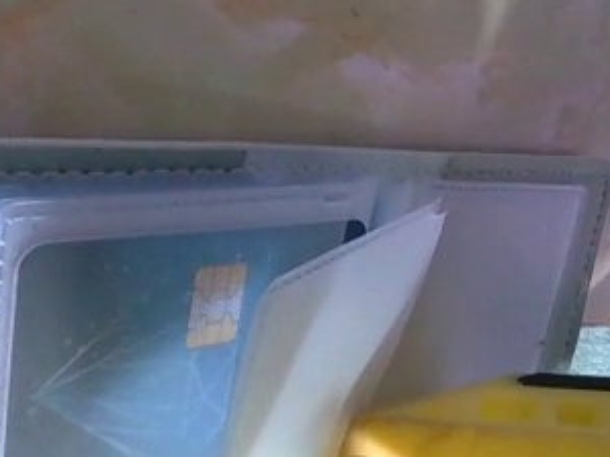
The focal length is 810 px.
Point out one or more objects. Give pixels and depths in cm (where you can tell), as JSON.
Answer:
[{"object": "raised clear sleeve", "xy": [332, 349]}, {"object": "gold chip", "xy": [218, 306], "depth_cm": 10.1}]

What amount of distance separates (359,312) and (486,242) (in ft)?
0.134

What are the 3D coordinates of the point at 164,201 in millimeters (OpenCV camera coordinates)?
(-16, -3, 92)

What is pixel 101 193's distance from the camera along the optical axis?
3.41 inches

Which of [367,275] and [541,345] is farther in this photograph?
[541,345]

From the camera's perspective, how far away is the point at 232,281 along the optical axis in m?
0.102

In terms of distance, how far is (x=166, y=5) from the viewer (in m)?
0.099

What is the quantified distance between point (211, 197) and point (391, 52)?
45 millimetres

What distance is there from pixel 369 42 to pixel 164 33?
0.036 m

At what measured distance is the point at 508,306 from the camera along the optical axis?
0.159m

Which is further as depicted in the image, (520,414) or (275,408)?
(520,414)

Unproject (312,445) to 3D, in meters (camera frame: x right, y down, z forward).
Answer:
(0.001, 0.032, 0.118)

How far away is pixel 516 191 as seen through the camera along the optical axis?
15.0 cm

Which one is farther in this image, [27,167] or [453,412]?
[453,412]

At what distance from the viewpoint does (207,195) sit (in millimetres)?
98

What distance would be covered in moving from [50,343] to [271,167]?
0.041 m

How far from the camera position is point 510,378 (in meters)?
0.154

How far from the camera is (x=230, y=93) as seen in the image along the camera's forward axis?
10.9 cm
